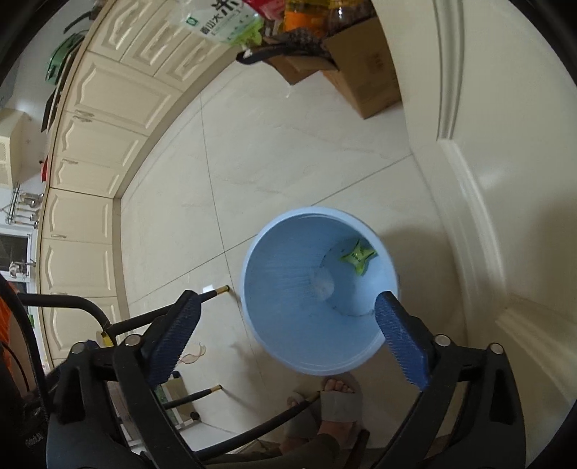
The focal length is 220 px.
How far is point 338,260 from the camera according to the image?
46.7 centimetres

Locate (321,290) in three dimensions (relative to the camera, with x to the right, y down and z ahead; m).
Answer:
(0.078, 0.124, 0.468)

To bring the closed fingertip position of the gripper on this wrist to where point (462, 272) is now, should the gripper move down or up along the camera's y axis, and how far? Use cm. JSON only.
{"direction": "down", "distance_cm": 4.3}

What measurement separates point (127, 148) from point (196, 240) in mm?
969

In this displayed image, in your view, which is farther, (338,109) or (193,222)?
(193,222)

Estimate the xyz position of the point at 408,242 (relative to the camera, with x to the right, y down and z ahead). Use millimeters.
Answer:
(279, 21, 454)

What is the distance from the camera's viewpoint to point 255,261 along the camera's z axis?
362 millimetres

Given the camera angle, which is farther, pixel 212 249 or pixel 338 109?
pixel 212 249

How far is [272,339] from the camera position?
1.105 feet

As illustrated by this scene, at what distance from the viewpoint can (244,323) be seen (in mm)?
681

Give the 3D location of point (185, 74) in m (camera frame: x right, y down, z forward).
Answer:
(-0.525, -0.832, 0.853)

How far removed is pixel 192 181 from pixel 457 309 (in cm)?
105.2

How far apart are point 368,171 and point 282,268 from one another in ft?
1.081

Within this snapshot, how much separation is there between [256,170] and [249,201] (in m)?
0.108

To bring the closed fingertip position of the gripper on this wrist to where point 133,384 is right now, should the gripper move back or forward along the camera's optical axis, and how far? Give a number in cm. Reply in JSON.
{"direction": "back", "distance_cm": 8.3}

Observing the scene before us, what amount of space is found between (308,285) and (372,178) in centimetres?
30.3

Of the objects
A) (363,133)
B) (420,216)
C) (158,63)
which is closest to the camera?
(420,216)

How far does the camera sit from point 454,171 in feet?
0.719

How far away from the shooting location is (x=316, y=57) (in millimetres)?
369

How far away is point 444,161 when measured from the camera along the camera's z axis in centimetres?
24.5

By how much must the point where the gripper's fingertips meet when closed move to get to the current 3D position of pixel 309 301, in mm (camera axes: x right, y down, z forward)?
(49, 104, 316)

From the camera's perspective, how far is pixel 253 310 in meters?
0.354

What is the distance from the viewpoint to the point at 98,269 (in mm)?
1217

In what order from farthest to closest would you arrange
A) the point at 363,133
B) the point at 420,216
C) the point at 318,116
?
the point at 318,116 → the point at 363,133 → the point at 420,216

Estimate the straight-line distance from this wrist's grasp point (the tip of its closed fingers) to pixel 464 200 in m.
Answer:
0.264

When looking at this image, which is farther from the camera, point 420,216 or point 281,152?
point 281,152

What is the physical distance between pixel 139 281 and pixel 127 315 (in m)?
0.430
